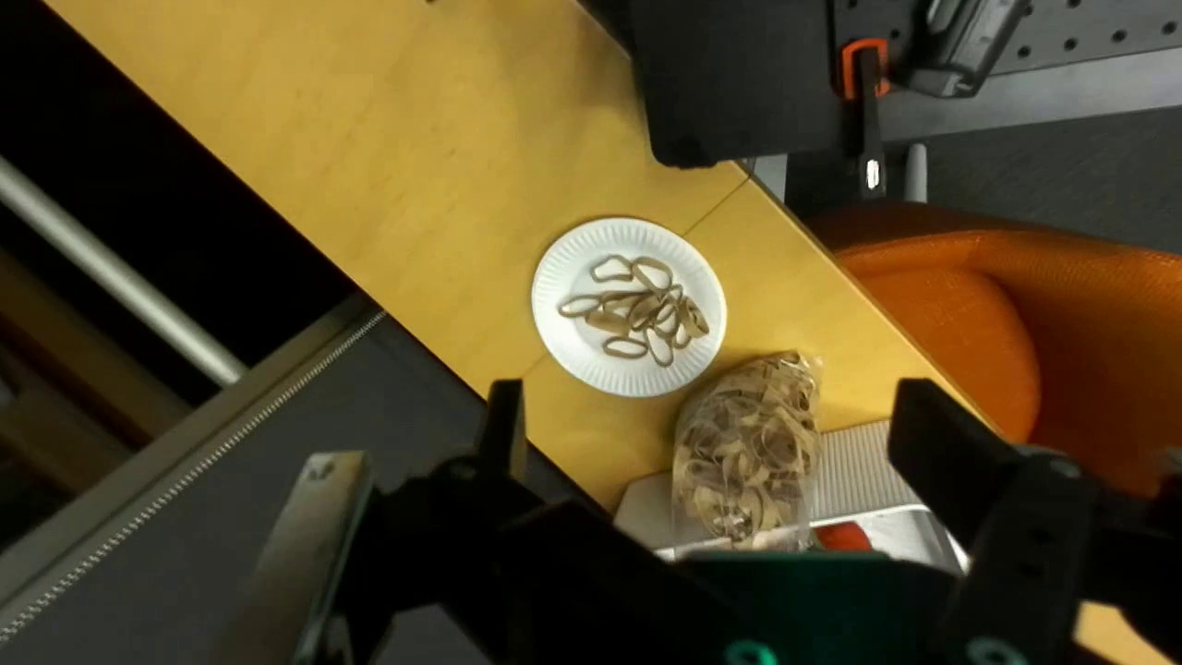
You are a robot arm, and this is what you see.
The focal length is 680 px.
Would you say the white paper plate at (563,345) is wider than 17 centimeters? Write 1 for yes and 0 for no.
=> 1
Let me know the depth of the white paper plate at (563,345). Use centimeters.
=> 83.6 centimeters from the camera.
